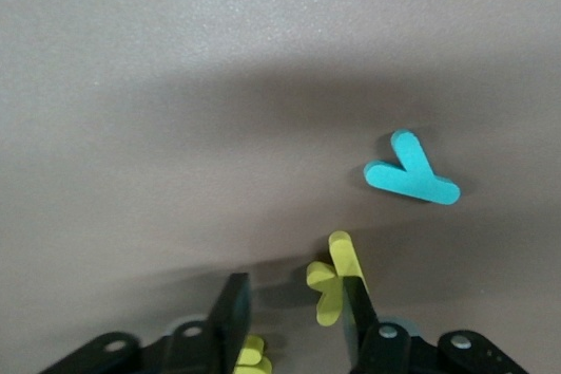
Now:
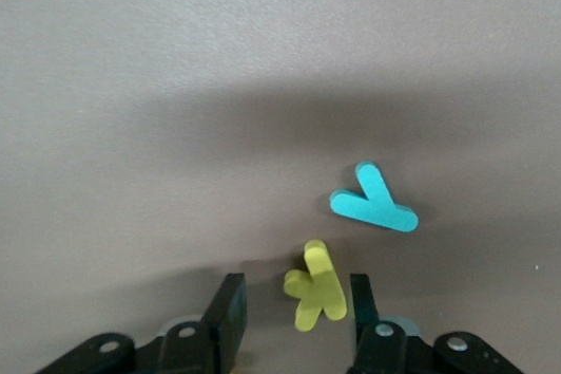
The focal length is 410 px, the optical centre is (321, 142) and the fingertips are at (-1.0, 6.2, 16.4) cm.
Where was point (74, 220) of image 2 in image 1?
[76, 212]
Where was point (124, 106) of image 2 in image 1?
[119, 91]
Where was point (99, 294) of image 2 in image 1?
[107, 289]
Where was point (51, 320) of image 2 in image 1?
[58, 318]
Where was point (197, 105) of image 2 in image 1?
[198, 88]
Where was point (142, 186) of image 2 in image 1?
[150, 172]
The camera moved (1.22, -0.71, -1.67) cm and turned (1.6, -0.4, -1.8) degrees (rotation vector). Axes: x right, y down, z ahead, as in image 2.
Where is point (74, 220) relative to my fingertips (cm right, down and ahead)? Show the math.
Match in image 1: (76, 212)
Lens distortion: small
Without the rotation = (76, 212) rotated by (-1.6, 0.4, 1.8) degrees = (76, 216)
Disparity in y = 216 - 220 = -4 px, too small to triangulate
Depth by eye ≈ 16.1 cm
Right of the camera = (x - centre x) · depth / focal length = (74 - 321) · 16.1 / 410 = -9.7 cm
Down from the camera = (y - centre y) · depth / focal length = (220 - 142) · 16.1 / 410 = 3.1 cm
Offset = (right, down, depth) - fingertips = (-9.7, 3.1, 16.1) - (-1.0, 6.2, 16.4) = (-8.7, -3.1, -0.3) cm
Is that point where the fingertips would close? no
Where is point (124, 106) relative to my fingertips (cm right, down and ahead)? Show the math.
Match in image 1: (119, 91)
Lens distortion: small
Without the rotation = (119, 91) rotated by (-1.6, 0.4, 1.8) degrees = (125, 97)
Disparity in y = 97 - 106 = -9 px, too small to triangulate
Depth by eye ≈ 15.4 cm
Right of the camera = (x - centre x) · depth / focal length = (124 - 321) · 15.4 / 410 = -7.4 cm
Down from the camera = (y - centre y) · depth / focal length = (106 - 142) · 15.4 / 410 = -1.4 cm
Offset = (right, down, depth) - fingertips = (-7.4, -1.4, 15.4) - (-1.0, 6.2, 16.4) = (-6.4, -7.6, -1.0) cm
Is that point where the fingertips would close? no
